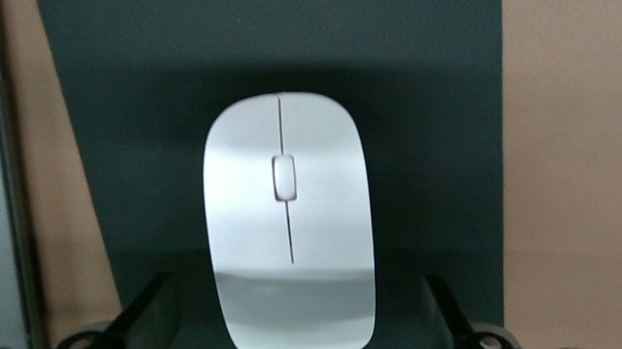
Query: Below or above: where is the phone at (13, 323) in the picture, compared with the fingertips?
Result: below
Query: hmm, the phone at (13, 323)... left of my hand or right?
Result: left
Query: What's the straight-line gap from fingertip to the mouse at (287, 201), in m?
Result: 0.048 m
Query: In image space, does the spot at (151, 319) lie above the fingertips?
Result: no
